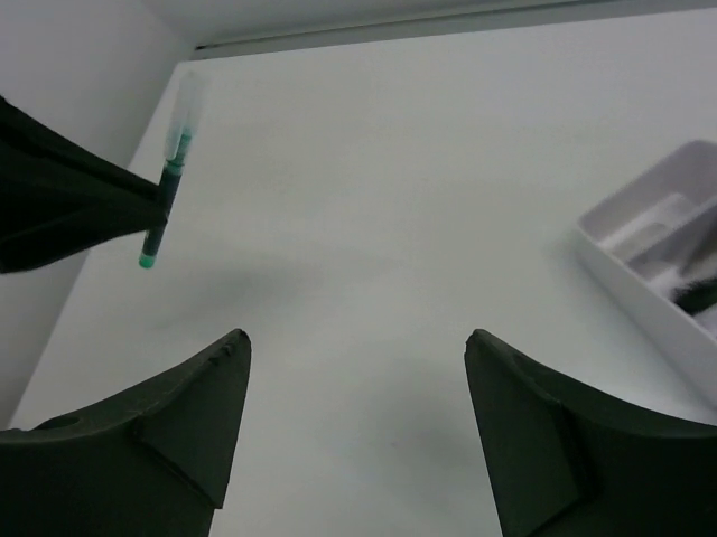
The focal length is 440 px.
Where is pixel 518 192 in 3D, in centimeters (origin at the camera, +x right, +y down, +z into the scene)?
(13.8, -7.1, 39.5)

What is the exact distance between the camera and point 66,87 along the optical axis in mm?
695

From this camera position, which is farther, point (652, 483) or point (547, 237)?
point (547, 237)

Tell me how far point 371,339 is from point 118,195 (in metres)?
0.250

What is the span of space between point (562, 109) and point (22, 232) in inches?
16.47

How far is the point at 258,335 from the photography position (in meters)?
0.474

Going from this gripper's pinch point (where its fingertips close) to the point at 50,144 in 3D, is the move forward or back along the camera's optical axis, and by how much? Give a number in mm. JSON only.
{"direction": "forward", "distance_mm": 58}

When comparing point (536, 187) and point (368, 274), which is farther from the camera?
point (368, 274)

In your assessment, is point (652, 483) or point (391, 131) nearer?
point (652, 483)

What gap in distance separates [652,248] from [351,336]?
258mm

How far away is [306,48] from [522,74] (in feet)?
1.080

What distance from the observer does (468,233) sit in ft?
1.324

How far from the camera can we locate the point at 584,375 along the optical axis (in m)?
0.324

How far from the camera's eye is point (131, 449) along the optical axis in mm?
71

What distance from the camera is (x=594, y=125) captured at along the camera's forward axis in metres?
0.384

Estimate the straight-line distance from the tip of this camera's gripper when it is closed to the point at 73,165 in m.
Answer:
0.175

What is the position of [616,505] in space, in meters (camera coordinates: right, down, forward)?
(0.036, 0.033, 0.062)

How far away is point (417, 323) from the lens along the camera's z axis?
39.7 cm

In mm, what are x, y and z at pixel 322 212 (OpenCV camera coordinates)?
(-47, -66, 491)

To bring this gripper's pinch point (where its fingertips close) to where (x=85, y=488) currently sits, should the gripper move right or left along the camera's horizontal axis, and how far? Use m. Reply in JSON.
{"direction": "left", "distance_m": 0.036}

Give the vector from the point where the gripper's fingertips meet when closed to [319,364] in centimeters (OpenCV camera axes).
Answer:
(-4.1, 6.7, 27.9)

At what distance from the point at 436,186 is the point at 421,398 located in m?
0.203

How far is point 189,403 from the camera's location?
0.309ft

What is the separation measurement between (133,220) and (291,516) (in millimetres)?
294

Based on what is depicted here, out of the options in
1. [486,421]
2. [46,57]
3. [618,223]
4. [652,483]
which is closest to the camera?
[652,483]

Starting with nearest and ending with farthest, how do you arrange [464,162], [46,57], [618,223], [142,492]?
[142,492]
[618,223]
[464,162]
[46,57]

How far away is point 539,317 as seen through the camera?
35.2cm
